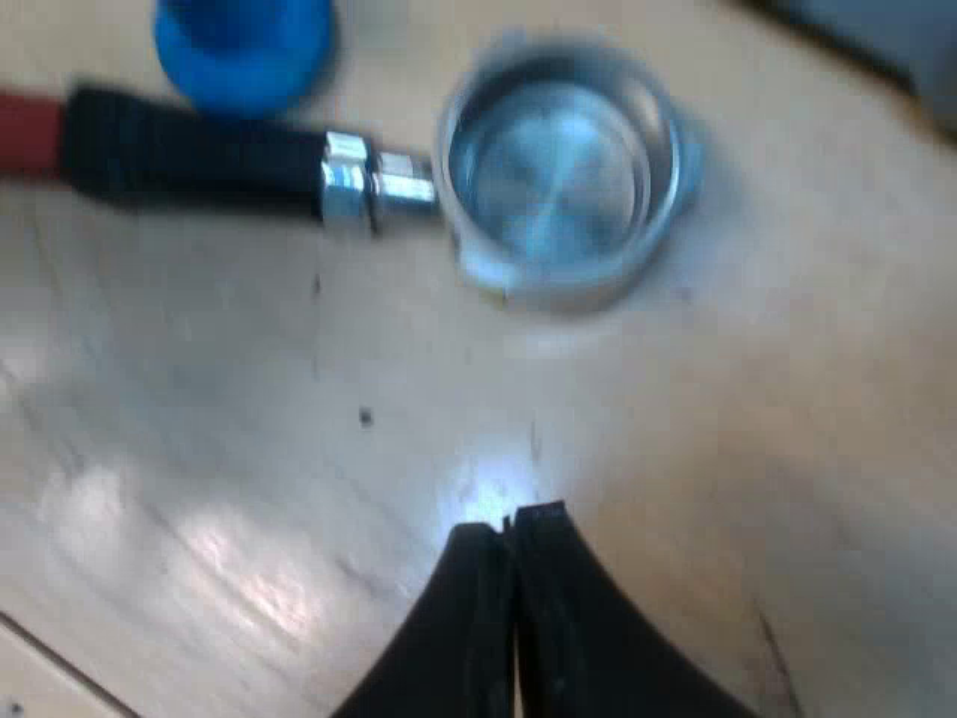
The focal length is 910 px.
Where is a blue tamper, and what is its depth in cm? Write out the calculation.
Position in the image: (239, 47)
Endpoints: (159, 59), (332, 59)
Apparent size = 332 - 159 = 173 px
True size ≈ 4.6 cm
Depth = focal length × true size / apparent size = 910 × 4.6 / 173 = 24.2 cm
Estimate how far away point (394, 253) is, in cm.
25.4
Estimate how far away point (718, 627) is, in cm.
23.8
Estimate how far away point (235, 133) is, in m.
0.23
